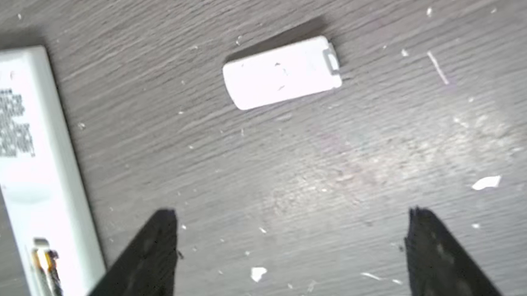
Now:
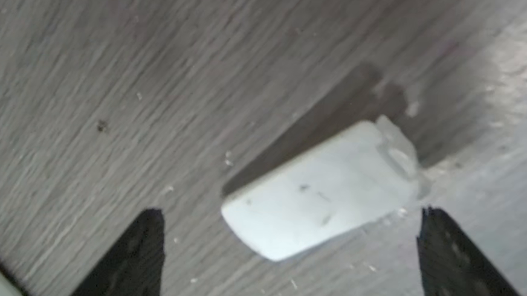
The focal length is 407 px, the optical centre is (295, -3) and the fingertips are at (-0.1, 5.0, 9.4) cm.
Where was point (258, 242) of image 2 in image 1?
[238, 91]
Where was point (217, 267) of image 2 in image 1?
[200, 108]
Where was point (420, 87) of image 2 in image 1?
[352, 35]
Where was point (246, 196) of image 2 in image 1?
[241, 62]
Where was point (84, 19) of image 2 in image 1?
out of view
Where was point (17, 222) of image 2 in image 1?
[81, 38]
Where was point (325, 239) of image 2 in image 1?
[274, 102]
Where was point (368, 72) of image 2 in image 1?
[330, 18]
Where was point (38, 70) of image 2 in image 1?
out of view
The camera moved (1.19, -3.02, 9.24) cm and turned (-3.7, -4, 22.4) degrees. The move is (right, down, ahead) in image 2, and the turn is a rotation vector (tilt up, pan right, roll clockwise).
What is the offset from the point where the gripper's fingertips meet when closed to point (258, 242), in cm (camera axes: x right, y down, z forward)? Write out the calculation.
Match in image 1: (238, 91)
Lens distortion: small
Without the rotation = (238, 91) rotated by (3.7, 4, -22.4) degrees = (301, 73)
Disparity in y = 73 - 242 = -169 px
Pixels from centre = 73 - (-3) = 76 px
Depth = (focal length * move down - pixels from centre * move ahead) / disparity = (407 * (-3.02) - 76 * 9.24) / (-169) = (-1229.14 - 702.24) / (-169) = -1931.38 / (-169) = 11.4 cm
Right of the camera: about -1.0 cm
Down from the camera: about 6.4 cm
From the fingertips = (right, down, depth) - fingertips = (-1.0, 6.4, 11.4) - (-0.1, 5.0, 9.4) = (-0.9, 1.4, 2.0) cm
If I closed now, would that point be between the fingertips? no
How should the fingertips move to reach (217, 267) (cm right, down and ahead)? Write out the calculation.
Match in image 1: (200, 108)
Lens distortion: small
Without the rotation = (200, 108) rotated by (3.7, 4, -22.4) degrees = (273, 101)
Disparity in y = 101 - 267 = -166 px
Pixels from centre = 101 - (-3) = 104 px
Depth = (focal length * move down - pixels from centre * move ahead) / disparity = (407 * (-3.02) - 104 * 9.24) / (-166) = (-1229.14 - 960.96) / (-166) = -2190.1 / (-166) = 13.2 cm
Right of the camera: about -2.5 cm
Down from the camera: about 8.2 cm
From the fingertips = (right, down, depth) - fingertips = (-2.5, 8.2, 13.2) - (-0.1, 5.0, 9.4) = (-2.4, 3.2, 3.8) cm
If I closed now, would that point be between the fingertips? no
